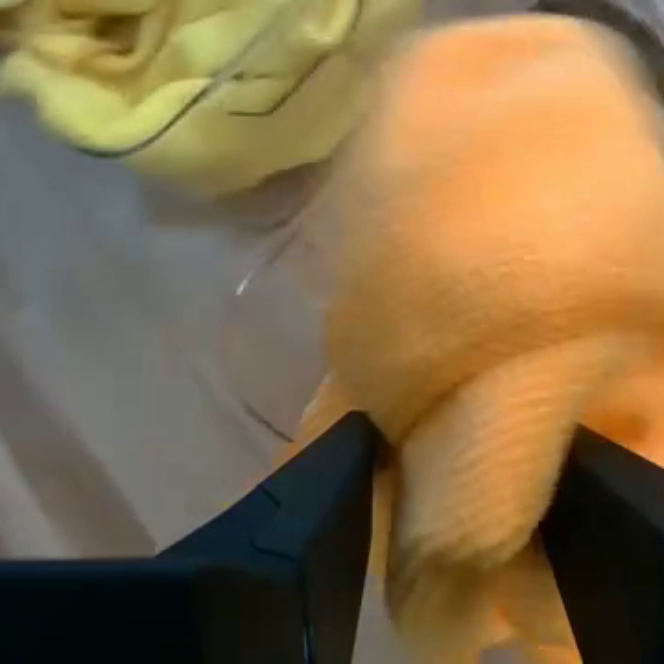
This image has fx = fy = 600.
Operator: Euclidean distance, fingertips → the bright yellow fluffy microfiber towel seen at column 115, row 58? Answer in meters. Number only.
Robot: 0.242
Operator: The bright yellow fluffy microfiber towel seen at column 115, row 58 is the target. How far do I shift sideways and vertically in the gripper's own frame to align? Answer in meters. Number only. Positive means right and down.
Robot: [-0.135, -0.077]
